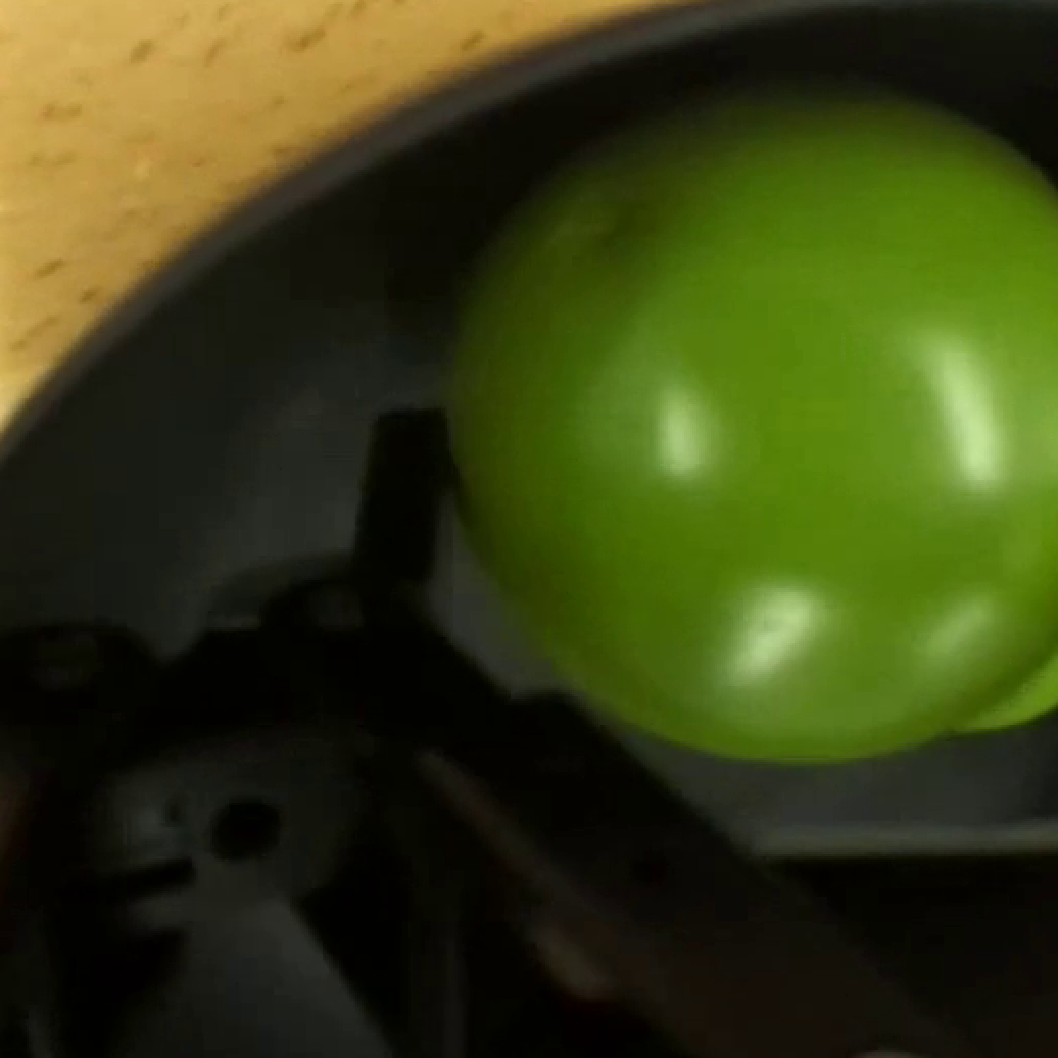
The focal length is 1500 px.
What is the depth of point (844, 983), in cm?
7.5
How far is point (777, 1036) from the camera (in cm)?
7.1
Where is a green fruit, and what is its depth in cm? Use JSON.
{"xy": [818, 387], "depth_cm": 12.6}
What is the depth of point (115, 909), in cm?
10.8
